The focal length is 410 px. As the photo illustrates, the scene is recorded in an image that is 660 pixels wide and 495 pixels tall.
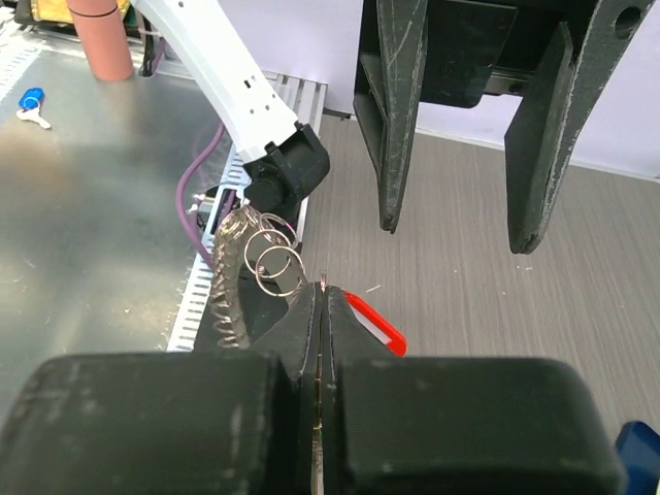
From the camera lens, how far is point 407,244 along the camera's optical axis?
567 millimetres

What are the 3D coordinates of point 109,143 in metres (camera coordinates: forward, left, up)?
(0.569, 0.315, 0.147)

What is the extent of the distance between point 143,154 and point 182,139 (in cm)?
5.9

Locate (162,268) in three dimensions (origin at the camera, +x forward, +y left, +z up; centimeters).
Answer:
(48.4, 20.3, -2.6)

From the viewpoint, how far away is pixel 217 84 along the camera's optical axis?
1.275ft

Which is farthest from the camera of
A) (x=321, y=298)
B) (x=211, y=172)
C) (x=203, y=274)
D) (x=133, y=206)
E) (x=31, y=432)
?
(x=211, y=172)

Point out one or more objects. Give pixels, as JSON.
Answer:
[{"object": "keyring", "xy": [222, 279]}, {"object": "red key", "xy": [373, 323]}]

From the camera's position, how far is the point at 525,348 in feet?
1.681

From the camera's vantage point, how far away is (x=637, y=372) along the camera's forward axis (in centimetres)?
52.2

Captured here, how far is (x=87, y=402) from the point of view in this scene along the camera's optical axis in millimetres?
32

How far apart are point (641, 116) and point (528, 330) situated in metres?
0.479

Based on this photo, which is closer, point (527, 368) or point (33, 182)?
point (527, 368)

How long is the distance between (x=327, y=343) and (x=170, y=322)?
409mm

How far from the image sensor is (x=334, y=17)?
62.2 cm

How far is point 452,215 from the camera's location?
0.611 meters

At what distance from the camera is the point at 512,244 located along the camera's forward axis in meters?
0.156

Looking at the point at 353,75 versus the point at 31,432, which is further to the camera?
the point at 353,75

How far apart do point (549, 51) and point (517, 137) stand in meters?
0.034
